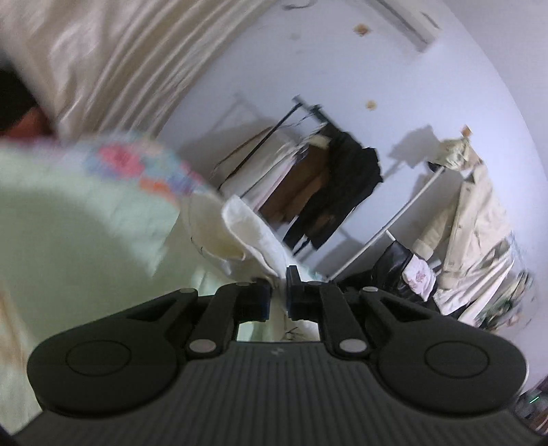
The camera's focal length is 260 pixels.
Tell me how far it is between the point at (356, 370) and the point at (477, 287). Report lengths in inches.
around 71.3 in
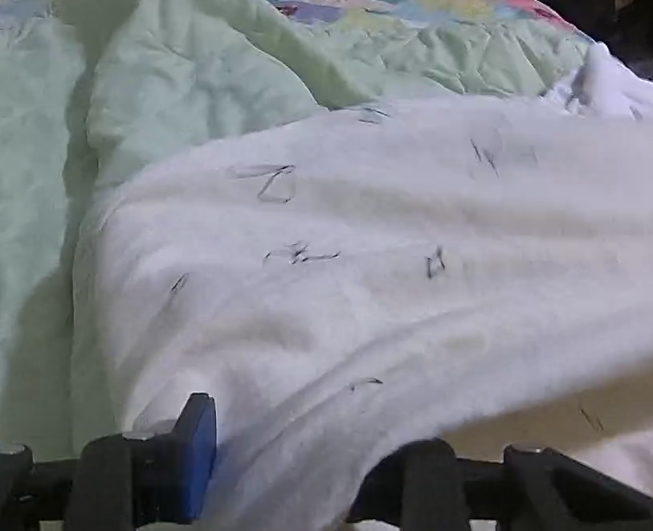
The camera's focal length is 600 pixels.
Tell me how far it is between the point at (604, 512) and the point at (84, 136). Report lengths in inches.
around 18.9 in
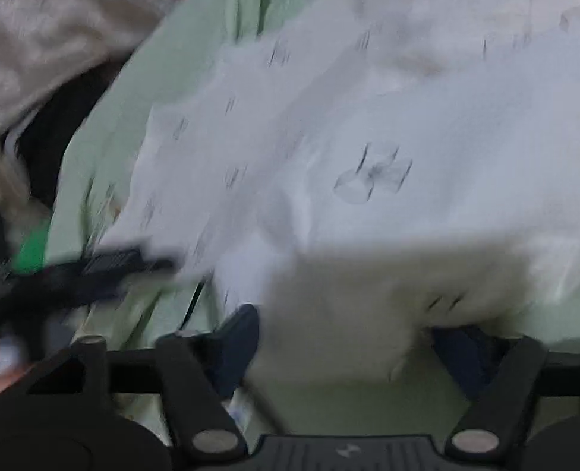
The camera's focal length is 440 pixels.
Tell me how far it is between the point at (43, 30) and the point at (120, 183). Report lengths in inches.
around 19.9 in
